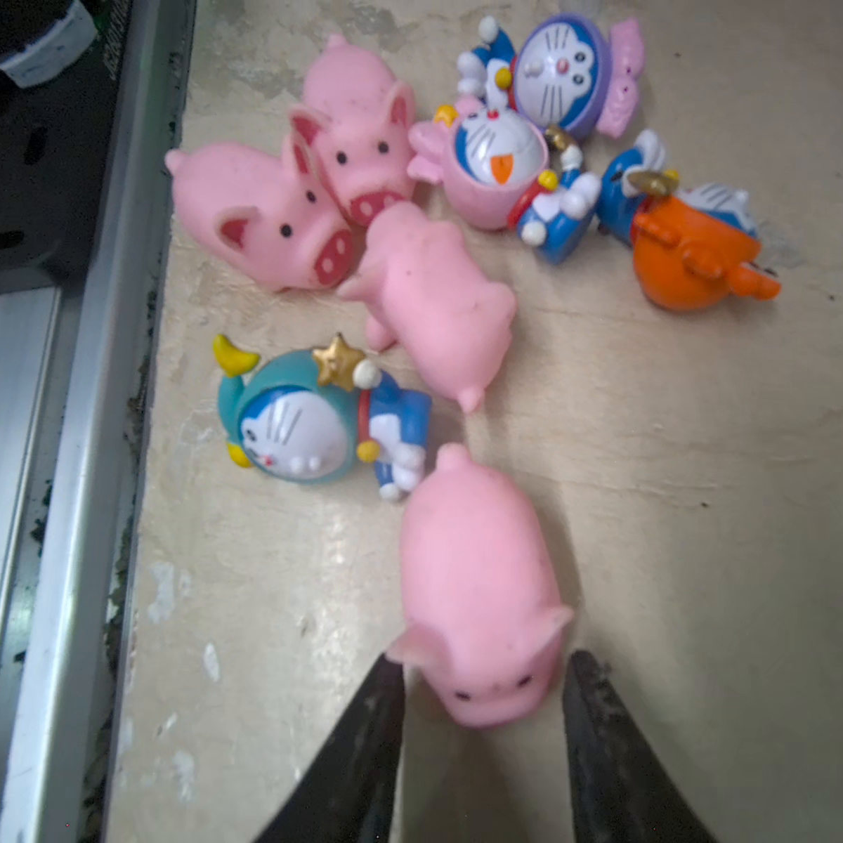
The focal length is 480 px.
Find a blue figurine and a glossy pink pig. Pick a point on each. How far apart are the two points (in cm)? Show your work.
Blue figurine: pixel (321, 411), depth ~ 10.1 cm
Glossy pink pig: pixel (256, 208), depth ~ 11.7 cm
Difference in the image plane ~ 5.1 cm
Depth difference = 11.7 - 10.1 = 1.6 cm
Distance = sqrt(difference in the image plane**2 + depth difference**2) = sqrt(5.1**2 + 1.6**2) = 5.3 cm
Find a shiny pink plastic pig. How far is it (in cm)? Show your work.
Pixel: (485, 612)
Opposite edges: (401, 578), (559, 596)
Apparent size = sqrt((559 - 401)**2 + (596 - 578)**2) = 159 px
Actual size ~ 3.1 cm
Distance = focal length * actual size / apparent size = 480 * 3.1 / 159 = 9.4 cm
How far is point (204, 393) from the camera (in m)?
0.132
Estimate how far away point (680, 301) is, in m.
0.117
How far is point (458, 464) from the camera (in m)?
0.100
